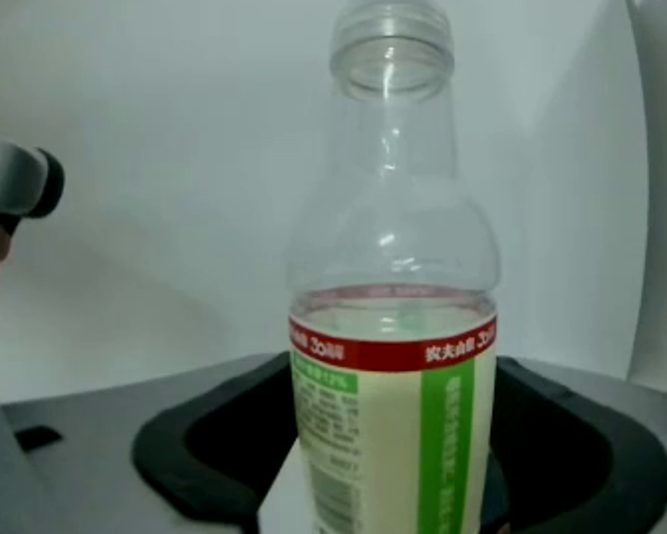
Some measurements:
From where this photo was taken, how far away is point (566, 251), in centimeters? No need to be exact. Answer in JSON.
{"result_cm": 29}

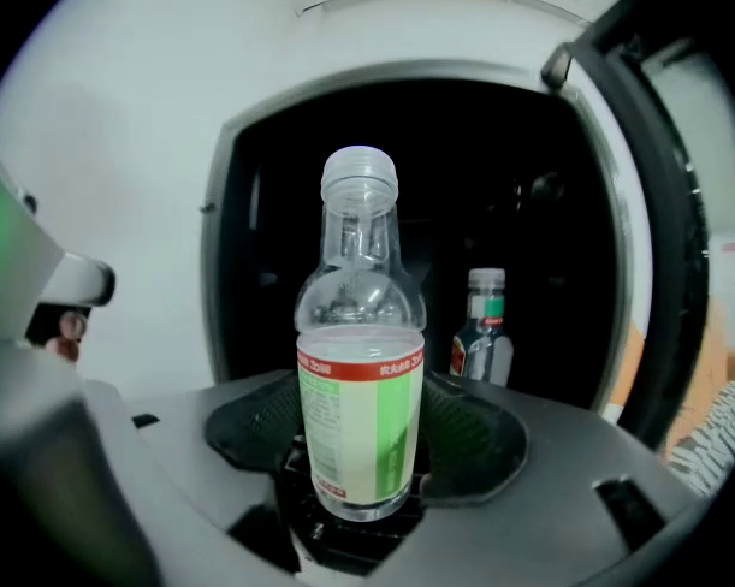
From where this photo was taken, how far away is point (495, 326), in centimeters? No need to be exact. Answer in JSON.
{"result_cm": 17}

